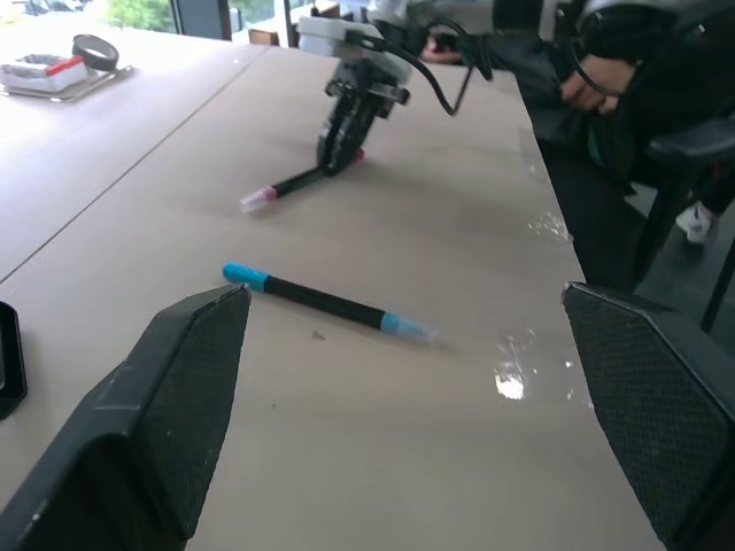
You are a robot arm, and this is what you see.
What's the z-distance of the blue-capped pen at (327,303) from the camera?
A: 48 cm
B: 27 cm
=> B
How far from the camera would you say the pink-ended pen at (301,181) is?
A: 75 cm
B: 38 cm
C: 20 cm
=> B
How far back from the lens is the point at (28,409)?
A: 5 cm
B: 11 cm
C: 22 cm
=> C
